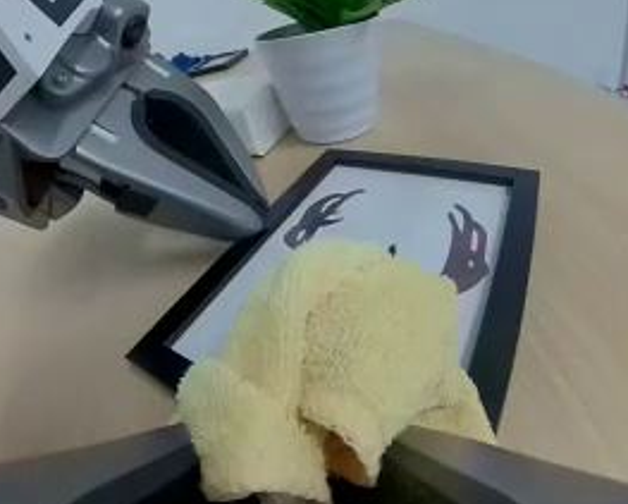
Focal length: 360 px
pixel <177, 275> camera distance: 21 cm
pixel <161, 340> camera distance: 17 cm
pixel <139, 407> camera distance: 15 cm
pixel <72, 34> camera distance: 12 cm
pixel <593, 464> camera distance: 9 cm
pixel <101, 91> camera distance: 14 cm
